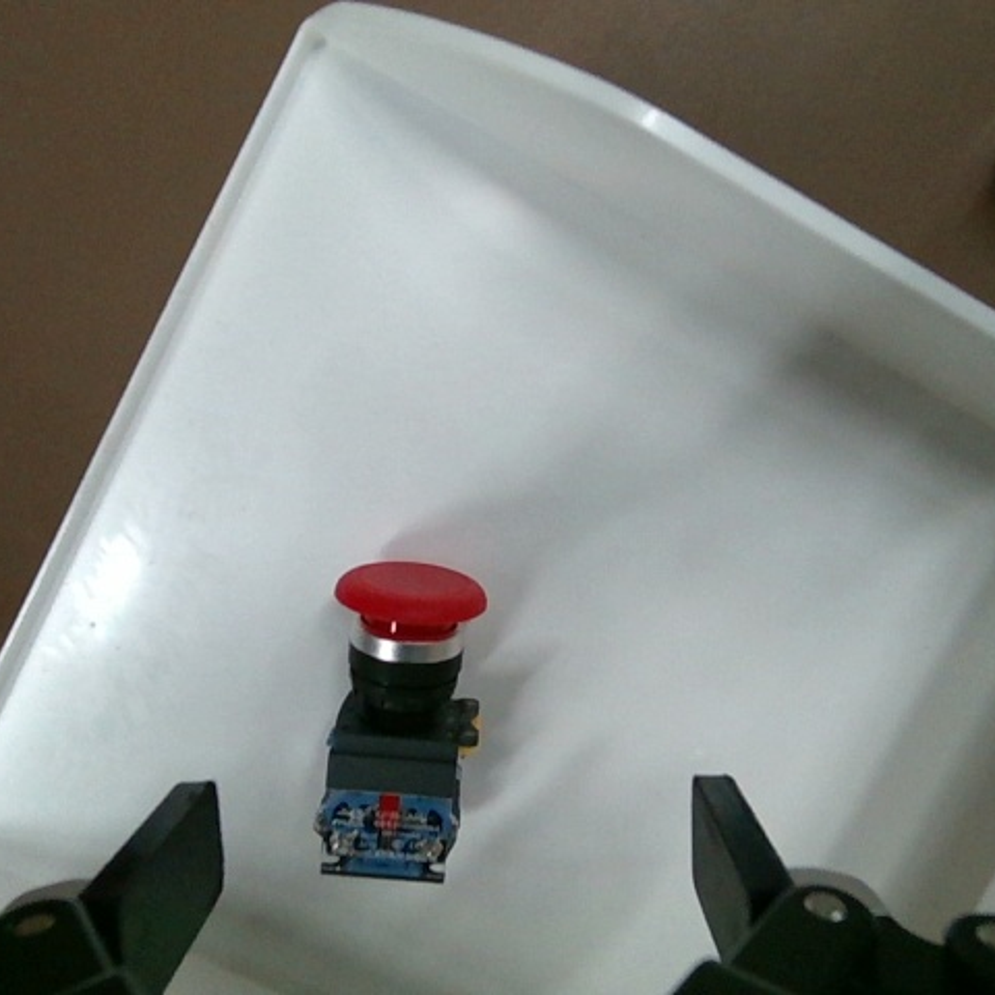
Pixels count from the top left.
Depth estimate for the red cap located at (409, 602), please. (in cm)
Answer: roughly 20.0 cm
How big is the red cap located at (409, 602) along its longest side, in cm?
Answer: roughly 3.7 cm
